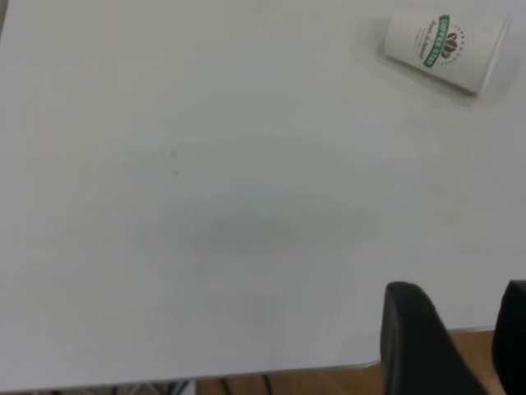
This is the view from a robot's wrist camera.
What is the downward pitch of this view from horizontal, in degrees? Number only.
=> 64
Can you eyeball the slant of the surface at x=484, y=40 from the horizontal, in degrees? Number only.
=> 52
